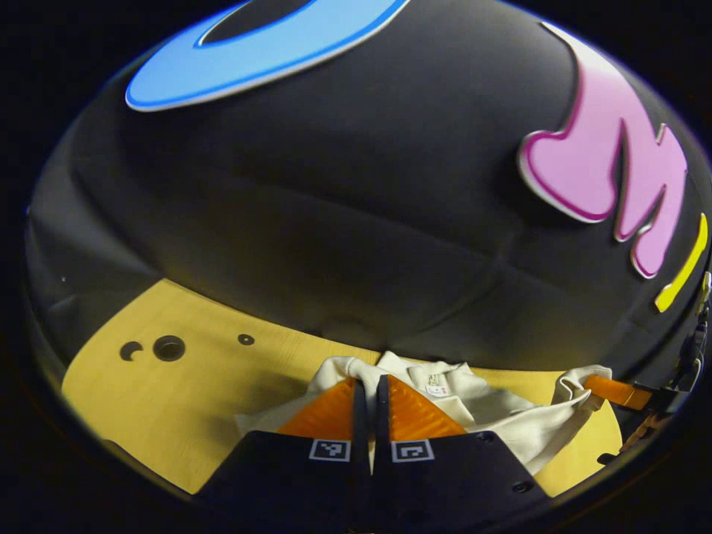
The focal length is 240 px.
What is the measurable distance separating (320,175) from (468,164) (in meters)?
0.10

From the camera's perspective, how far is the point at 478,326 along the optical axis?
0.24m

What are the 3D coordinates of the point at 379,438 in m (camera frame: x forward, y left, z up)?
(0.064, -0.007, -0.070)

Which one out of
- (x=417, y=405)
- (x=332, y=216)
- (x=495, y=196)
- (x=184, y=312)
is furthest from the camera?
(x=184, y=312)

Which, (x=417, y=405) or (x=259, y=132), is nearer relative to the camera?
(x=417, y=405)

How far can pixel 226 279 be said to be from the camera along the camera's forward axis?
0.27 metres

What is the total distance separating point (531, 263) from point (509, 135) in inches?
4.87

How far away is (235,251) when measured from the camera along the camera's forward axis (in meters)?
0.22

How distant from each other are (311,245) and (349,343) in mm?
203

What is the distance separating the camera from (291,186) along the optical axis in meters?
0.16

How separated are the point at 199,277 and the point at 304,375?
20.9 centimetres

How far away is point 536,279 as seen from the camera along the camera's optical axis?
17.4cm

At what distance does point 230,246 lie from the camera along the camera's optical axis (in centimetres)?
21.5

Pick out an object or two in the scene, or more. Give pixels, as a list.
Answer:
- cream garment (493, 407)

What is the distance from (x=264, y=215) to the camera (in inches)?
7.10

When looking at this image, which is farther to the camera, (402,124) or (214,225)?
(214,225)

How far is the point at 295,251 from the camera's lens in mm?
204

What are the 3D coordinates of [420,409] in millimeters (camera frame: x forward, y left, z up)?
(83, -27, -71)
